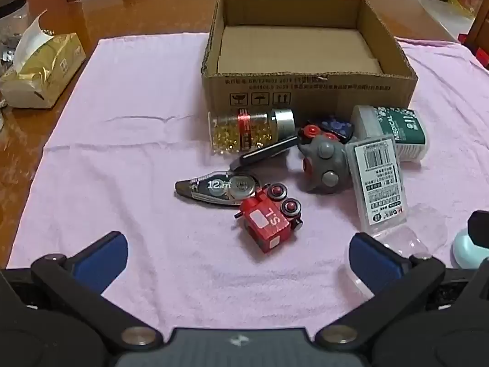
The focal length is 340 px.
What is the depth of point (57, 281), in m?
0.073
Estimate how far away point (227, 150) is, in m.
0.375
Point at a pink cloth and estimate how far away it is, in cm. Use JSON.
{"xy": [129, 133], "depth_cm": 40.6}
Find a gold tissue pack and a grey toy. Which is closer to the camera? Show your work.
Gold tissue pack: pixel (46, 73), depth ≈ 42.7 cm
Grey toy: pixel (325, 159), depth ≈ 32.3 cm
Compare the depths: 32.3 < 42.7
Closer to the camera: grey toy
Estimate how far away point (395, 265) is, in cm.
9.5
